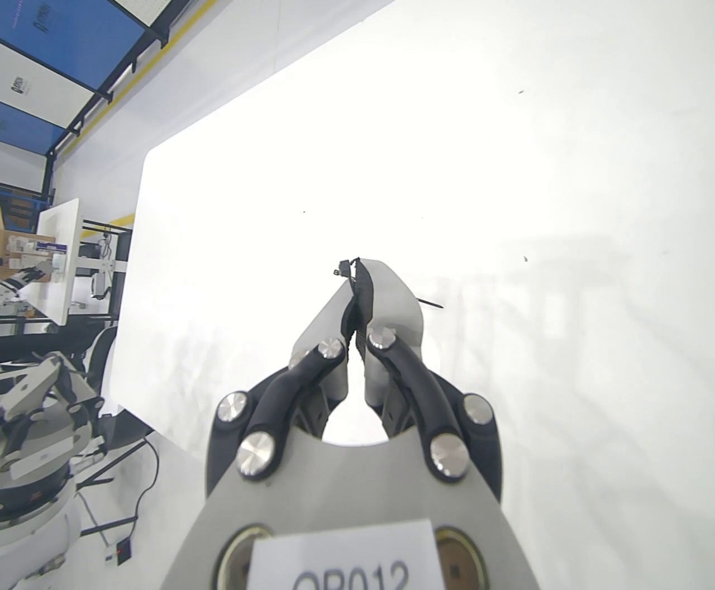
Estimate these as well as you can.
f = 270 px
Of point (117, 61) and point (152, 571), which sits deeper in the scene? Given point (117, 61) and point (152, 571), the farther one from the lens is point (117, 61).
Of point (241, 40) and point (90, 31), which sits deeper in the scene? Given point (241, 40) and point (90, 31), the farther one from the lens is point (90, 31).
Of point (94, 224) and point (136, 419), which sits deeper in the scene? Given point (94, 224) and point (136, 419), the farther one from the lens is point (94, 224).
Point (595, 298) — depth? The camera sees point (595, 298) at a depth of 0.17 m.
How far does point (595, 298) sit from point (152, 571)? From point (152, 571) to point (595, 298) it is 3.21 m.
Tell me the distance between point (136, 419) and point (94, 224). distance from point (136, 419) to point (94, 224) is roughly 1.65 m
